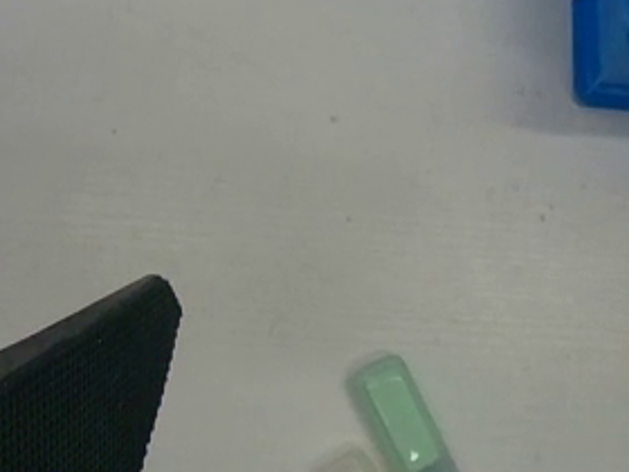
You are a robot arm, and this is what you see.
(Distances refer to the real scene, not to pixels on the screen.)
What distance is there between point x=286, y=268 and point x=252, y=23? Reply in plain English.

Roughly 109 mm in a straight line.

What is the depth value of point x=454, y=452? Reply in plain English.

Somewhere near 362 mm.

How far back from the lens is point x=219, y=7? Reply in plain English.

Point x=219, y=7 sits about 392 mm away.

